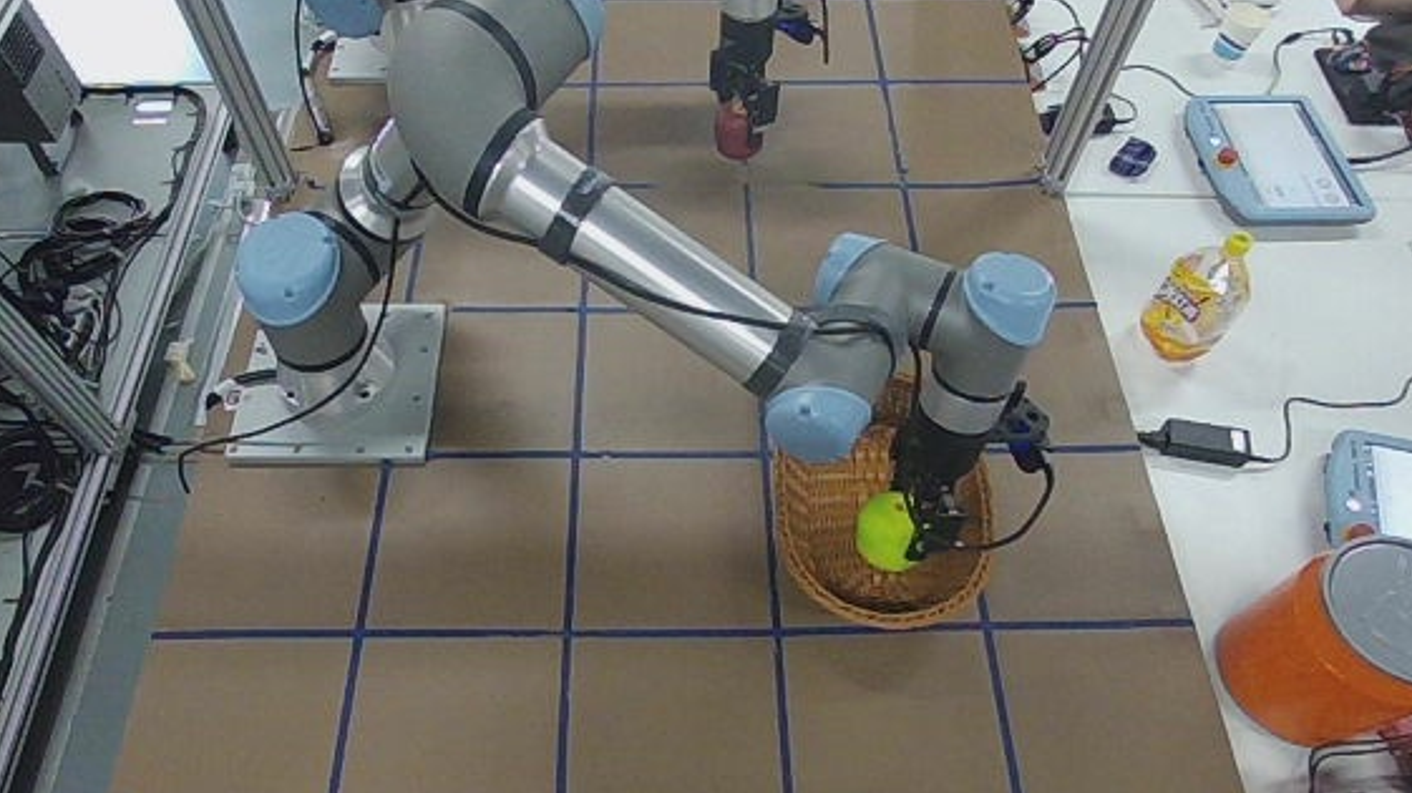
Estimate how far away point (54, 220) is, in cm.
229.5
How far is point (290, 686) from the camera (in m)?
1.035
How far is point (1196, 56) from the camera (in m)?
1.696
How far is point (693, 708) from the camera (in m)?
1.023
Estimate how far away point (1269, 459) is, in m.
1.262
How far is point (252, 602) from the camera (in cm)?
108.4
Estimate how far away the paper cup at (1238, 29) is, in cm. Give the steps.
Endpoints: (1224, 56), (1251, 2)
Real size ~ 11.3 cm
Apparent size = sqrt((1251 - 1224)**2 + (56 - 2)**2) = 60 px
Focal length ~ 930 px
Depth = focal length * real size / apparent size = 930 * 11.3 / 60 = 175.2 cm
